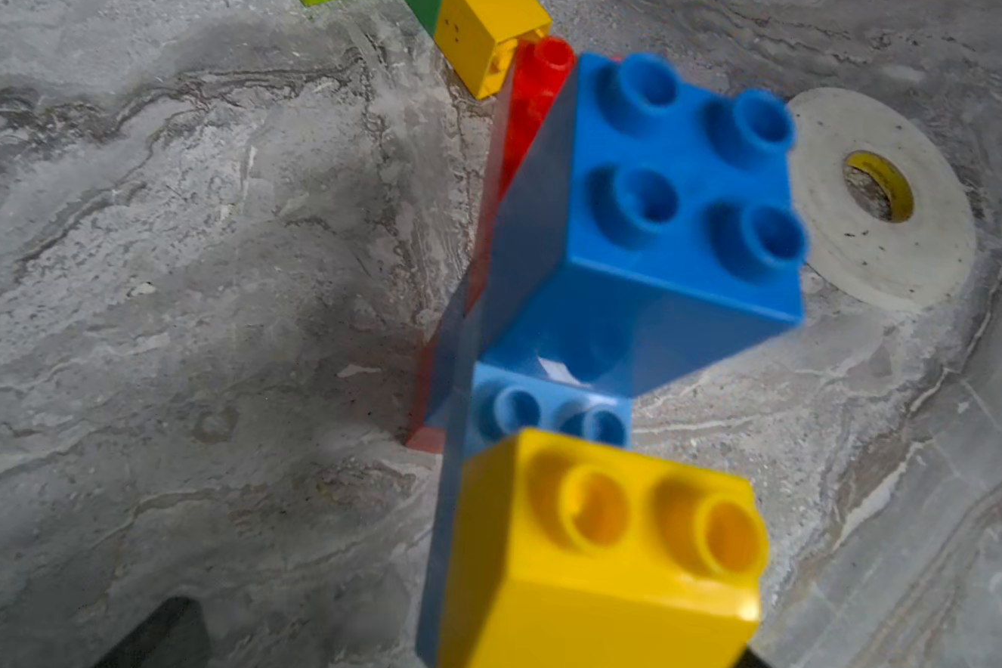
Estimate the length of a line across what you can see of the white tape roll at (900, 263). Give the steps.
Physical size ~ 12.3 cm
Edge pixels: (854, 92), (907, 310)
Apparent size = sqrt((907 - 854)**2 + (310 - 92)**2) = 224 px
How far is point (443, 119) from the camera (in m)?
0.234
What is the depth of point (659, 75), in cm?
6.6
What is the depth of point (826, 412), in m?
0.223
